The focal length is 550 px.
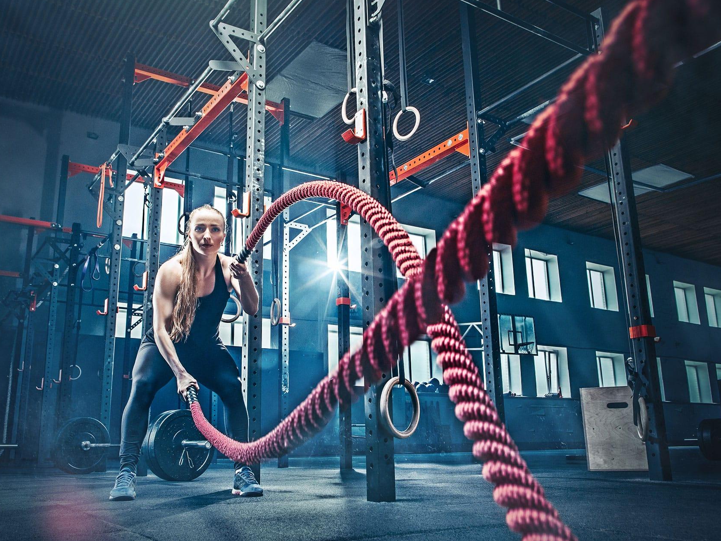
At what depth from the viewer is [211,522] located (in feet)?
5.98

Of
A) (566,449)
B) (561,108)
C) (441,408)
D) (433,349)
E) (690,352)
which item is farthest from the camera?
(690,352)

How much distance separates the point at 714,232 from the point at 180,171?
12.9 metres

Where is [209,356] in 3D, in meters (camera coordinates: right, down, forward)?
(-0.73, 0.41, 2.65)

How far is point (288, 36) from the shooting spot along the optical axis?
262 inches

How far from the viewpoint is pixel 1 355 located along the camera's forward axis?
22.2 feet

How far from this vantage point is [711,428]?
455 cm

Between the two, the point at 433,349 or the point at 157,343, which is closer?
the point at 433,349

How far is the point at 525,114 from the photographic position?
4.55 m

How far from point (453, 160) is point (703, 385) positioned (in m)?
10.1

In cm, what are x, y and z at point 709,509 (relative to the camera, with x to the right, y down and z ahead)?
(133, 91, 213)

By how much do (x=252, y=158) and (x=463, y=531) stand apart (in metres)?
2.19

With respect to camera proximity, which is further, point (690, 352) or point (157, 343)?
point (690, 352)

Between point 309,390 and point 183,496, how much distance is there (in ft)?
19.9

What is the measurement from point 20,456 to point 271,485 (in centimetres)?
434

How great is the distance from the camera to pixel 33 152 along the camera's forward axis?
7.65 m

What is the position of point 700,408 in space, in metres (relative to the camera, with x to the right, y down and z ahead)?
(7.77, 3.14, 12.72)

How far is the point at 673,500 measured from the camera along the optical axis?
238 cm

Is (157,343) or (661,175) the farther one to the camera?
(661,175)

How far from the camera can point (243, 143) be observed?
30.1 feet

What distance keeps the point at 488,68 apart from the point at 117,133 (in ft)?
18.0

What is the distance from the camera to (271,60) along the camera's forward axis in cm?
701

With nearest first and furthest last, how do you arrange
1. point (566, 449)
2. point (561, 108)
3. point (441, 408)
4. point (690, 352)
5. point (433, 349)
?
1. point (561, 108)
2. point (433, 349)
3. point (441, 408)
4. point (566, 449)
5. point (690, 352)
